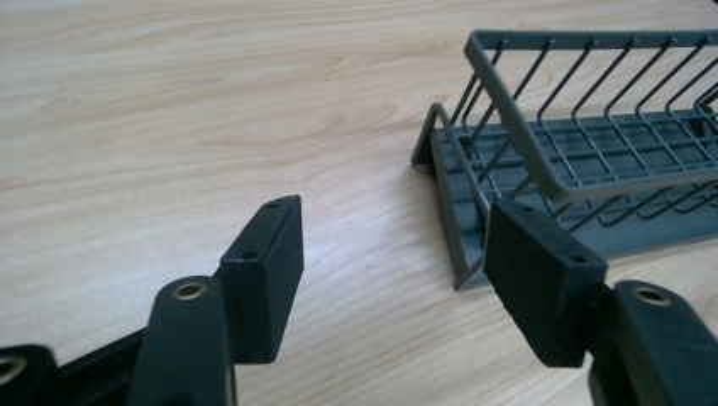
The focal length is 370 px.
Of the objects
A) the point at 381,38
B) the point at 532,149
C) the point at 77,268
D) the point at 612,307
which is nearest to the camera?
the point at 612,307

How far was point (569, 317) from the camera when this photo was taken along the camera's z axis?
0.07m

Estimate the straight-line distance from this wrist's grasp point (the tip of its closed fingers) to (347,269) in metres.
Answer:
0.10

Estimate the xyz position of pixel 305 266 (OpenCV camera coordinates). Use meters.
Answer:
(-0.031, 0.036, 0.210)

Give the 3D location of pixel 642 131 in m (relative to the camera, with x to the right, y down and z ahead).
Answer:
(0.214, -0.055, 0.275)

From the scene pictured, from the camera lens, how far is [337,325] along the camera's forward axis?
7.71 inches

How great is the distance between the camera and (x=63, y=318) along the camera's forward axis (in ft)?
0.58

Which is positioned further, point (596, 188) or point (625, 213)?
point (625, 213)

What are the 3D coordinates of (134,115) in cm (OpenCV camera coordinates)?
(-15.0, -5.8, 24.3)

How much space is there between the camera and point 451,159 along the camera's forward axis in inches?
8.85

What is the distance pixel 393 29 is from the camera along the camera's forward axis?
338mm

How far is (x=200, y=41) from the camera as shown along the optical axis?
0.952 ft

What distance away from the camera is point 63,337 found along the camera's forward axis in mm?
173

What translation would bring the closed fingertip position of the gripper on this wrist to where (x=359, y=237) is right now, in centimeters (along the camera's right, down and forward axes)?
(-0.9, 1.3, 11.0)

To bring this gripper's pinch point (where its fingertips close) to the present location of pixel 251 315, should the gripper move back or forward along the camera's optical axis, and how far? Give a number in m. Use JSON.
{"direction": "back", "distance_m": 0.039}

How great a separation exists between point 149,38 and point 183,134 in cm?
10.4

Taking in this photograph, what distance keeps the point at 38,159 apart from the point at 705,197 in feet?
1.40

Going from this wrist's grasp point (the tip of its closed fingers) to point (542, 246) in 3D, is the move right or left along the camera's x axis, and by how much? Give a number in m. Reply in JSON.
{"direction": "right", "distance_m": 0.029}

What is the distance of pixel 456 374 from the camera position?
19.2 centimetres

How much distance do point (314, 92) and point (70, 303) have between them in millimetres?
200

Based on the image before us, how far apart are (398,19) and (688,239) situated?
11.37 inches

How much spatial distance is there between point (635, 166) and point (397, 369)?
0.704ft

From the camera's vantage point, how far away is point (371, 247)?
0.727ft

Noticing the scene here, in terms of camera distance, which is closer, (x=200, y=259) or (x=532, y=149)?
(x=532, y=149)

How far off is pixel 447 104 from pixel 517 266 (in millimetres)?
234

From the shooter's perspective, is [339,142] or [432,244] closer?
[432,244]

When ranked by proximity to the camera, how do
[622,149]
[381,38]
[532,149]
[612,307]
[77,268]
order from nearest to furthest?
[612,307] < [532,149] < [77,268] < [622,149] < [381,38]
